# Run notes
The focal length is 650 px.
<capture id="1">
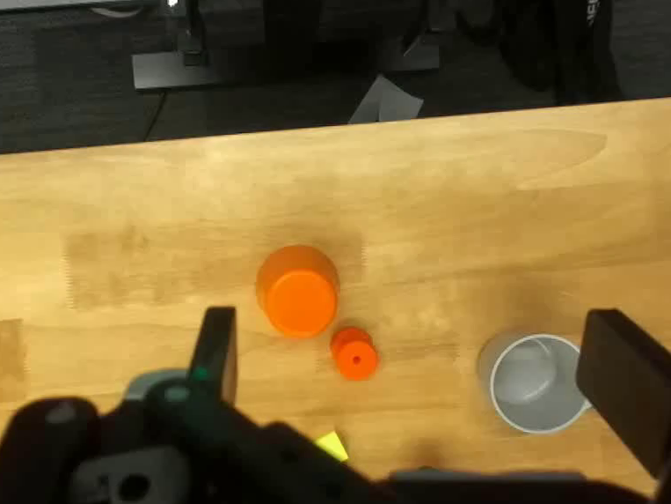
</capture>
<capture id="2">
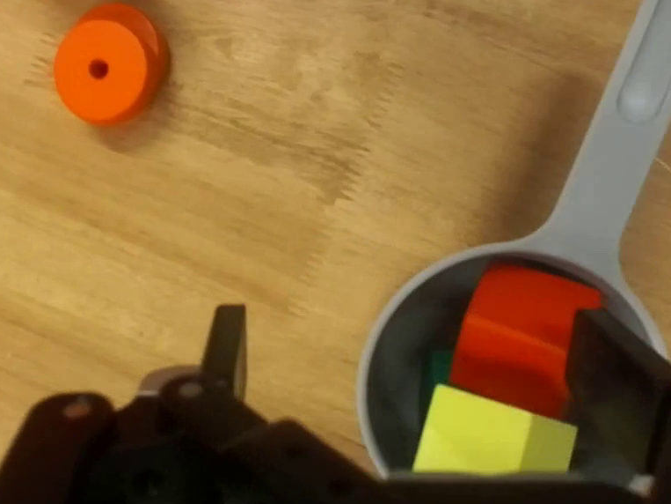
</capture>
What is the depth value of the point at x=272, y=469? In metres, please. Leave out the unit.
0.088
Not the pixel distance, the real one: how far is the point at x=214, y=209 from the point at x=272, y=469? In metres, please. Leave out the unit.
0.167
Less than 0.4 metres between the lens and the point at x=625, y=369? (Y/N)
Y
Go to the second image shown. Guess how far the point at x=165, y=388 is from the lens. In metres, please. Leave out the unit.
0.115
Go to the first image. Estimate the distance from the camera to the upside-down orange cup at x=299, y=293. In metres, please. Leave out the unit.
0.511
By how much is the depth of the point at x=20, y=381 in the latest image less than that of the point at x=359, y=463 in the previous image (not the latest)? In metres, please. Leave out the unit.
0.360
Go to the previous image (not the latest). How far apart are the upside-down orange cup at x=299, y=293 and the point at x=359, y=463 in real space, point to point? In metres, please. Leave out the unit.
0.199
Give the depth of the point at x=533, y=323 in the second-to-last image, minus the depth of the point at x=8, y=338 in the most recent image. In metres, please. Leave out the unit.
0.362
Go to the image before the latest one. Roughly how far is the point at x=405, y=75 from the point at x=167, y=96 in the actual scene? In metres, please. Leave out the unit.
0.499
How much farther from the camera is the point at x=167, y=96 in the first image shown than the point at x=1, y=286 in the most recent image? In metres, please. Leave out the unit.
1.073
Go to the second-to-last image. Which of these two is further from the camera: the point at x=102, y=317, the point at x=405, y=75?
point at x=405, y=75
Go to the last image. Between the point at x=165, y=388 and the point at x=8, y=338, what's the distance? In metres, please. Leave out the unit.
0.168
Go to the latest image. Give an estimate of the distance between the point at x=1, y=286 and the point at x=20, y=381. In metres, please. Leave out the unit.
0.039
